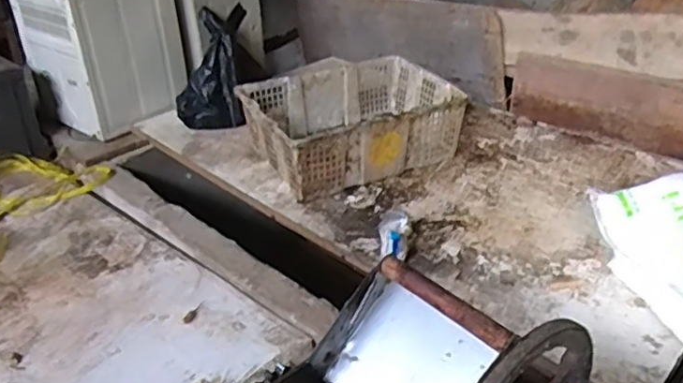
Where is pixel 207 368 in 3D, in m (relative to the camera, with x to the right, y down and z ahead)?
(-0.214, 0.283, 1.005)

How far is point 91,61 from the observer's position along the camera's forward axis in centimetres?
155.9

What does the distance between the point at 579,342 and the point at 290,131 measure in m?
1.143

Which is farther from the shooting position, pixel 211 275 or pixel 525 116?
pixel 525 116

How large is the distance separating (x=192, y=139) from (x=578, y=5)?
3.433ft

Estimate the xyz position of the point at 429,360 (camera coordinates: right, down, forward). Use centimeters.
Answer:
(9.0, 17.3, 63.0)

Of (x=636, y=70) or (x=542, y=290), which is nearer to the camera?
(x=542, y=290)

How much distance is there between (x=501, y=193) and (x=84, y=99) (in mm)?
1105

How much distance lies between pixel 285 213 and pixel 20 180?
2.300 ft

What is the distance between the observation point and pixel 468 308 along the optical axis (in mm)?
597

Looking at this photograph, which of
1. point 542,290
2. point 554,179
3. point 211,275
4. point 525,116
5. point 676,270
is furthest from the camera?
point 525,116

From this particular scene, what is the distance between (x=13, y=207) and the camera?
1.450 m

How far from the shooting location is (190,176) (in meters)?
1.761

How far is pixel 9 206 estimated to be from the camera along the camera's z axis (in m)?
1.452

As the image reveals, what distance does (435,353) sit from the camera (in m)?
0.630

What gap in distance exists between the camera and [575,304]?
3.428 ft

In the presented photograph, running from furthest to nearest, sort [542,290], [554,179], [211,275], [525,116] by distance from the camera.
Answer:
[525,116] → [554,179] → [211,275] → [542,290]

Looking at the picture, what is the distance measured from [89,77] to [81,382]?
866 mm

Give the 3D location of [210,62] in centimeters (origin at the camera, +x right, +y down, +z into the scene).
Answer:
(-34.2, -33.9, 163.3)

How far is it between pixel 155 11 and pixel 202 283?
81.4cm

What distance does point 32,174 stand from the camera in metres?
1.574

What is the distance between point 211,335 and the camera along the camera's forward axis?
1.072 meters

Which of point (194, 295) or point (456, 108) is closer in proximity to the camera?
point (194, 295)
